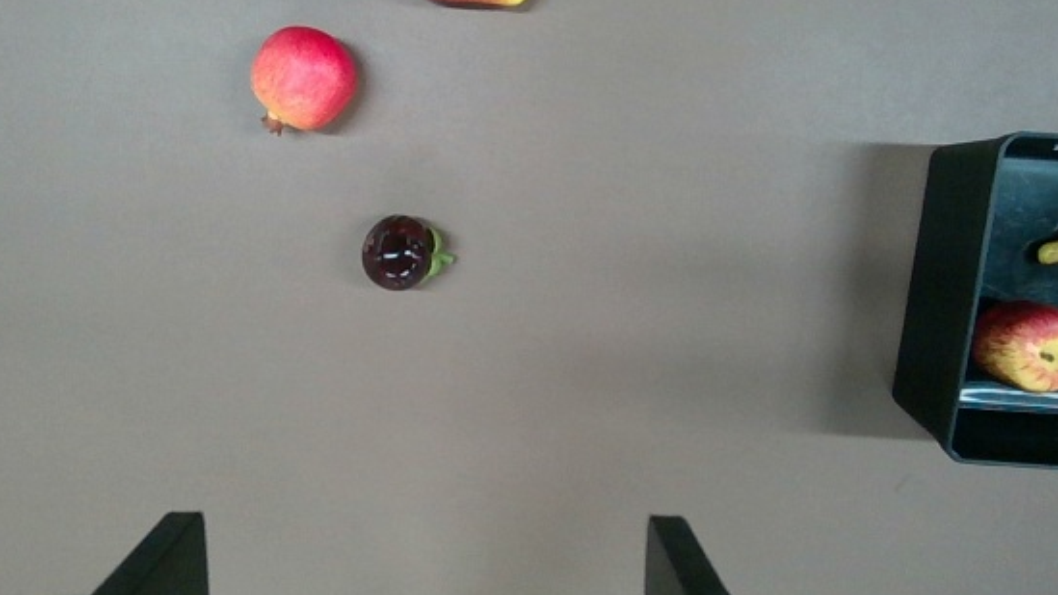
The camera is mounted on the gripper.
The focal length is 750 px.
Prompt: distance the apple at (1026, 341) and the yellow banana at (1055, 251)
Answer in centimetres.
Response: 8.6

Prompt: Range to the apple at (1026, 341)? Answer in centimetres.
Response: 56.7

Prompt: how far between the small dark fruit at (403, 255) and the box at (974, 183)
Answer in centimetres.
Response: 42.6

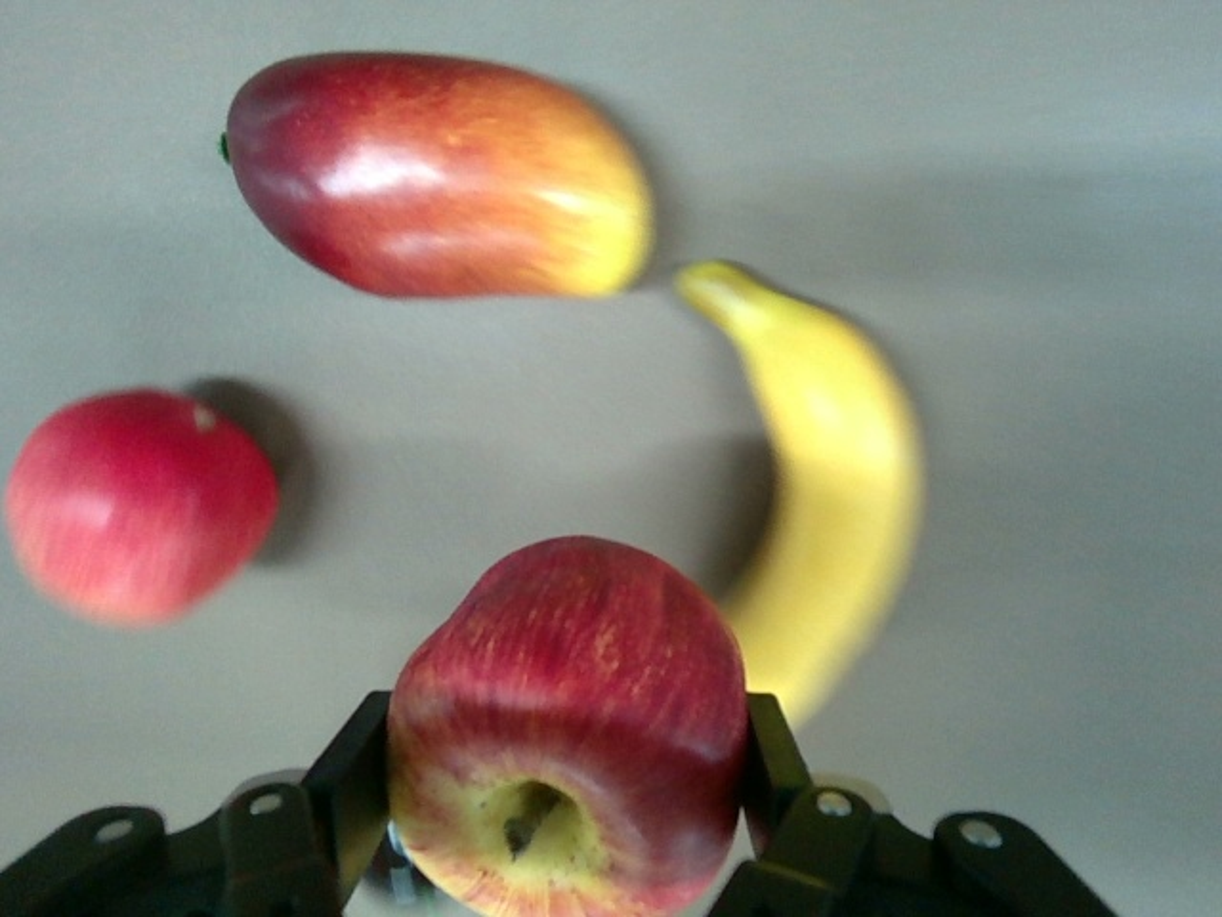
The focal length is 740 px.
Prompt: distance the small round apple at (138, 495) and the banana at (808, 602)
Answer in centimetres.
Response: 20.8

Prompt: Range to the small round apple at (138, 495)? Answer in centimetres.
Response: 22.4

